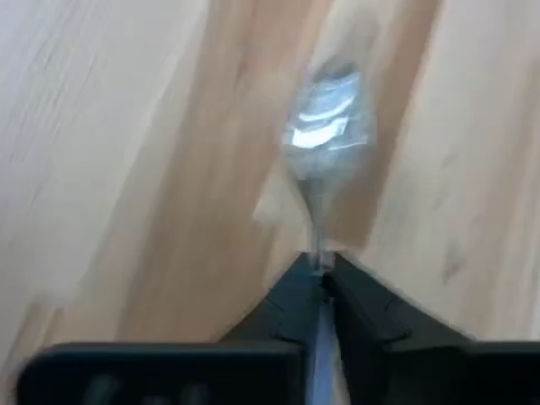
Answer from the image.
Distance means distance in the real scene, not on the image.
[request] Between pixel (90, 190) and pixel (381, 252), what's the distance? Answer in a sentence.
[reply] The distance is about 103 millimeters.
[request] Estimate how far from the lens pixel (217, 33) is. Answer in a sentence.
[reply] The camera is 132 millimeters from pixel (217, 33).
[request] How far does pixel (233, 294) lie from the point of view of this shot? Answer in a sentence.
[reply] I'd estimate 124 millimeters.
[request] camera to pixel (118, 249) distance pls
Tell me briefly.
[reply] 120 millimeters from the camera.
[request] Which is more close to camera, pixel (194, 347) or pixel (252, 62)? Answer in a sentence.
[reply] That would be pixel (194, 347).
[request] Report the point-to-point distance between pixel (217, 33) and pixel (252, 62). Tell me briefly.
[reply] 16 millimeters
